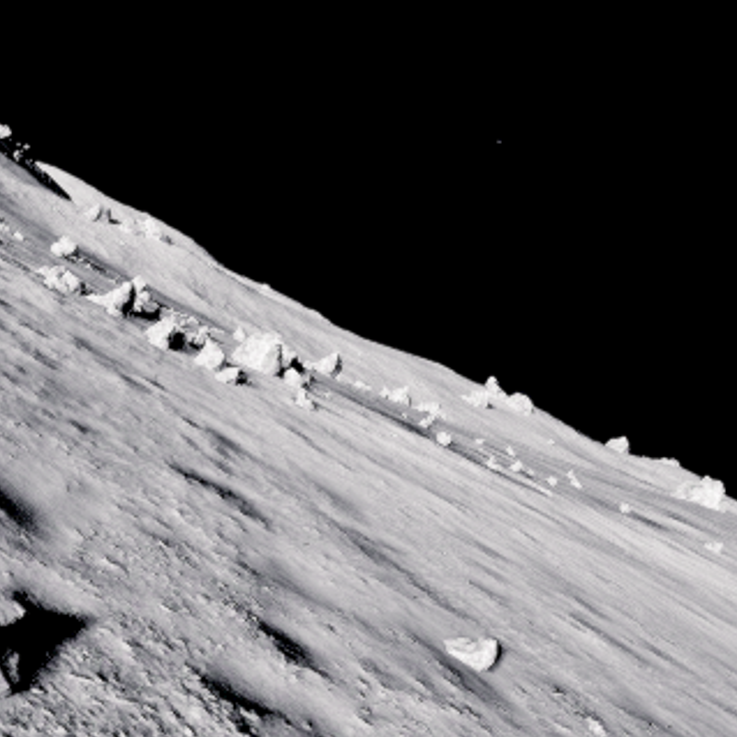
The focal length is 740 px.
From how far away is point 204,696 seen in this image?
4.62 m

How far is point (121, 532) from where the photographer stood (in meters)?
6.22

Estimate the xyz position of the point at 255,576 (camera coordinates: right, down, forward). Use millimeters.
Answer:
(-1046, 1785, 6780)

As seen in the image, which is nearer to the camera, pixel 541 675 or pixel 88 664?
pixel 88 664

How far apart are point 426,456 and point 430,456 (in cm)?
37

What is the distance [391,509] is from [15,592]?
25.7ft

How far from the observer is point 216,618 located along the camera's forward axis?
567 centimetres

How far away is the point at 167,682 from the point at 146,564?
150 cm

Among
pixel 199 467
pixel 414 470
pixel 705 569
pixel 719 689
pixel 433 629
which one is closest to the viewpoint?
pixel 433 629

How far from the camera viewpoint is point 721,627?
15219mm

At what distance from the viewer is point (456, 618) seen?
27.9 ft

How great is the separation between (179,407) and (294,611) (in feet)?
19.5

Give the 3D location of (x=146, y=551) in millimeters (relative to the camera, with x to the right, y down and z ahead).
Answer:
(-1845, 1459, 6136)

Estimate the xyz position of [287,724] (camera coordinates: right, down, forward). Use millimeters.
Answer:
(-535, 2111, 4830)

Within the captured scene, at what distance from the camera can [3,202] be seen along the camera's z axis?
2734 inches

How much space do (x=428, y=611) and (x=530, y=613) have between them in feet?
7.80

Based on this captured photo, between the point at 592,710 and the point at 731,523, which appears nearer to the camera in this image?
the point at 592,710

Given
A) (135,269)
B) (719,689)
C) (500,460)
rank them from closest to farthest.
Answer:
(719,689) → (500,460) → (135,269)

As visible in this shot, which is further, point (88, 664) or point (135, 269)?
point (135, 269)

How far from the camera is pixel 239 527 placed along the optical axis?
7.77 m

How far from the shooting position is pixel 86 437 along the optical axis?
810 cm

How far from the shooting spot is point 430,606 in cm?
844

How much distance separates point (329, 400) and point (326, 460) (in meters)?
7.55
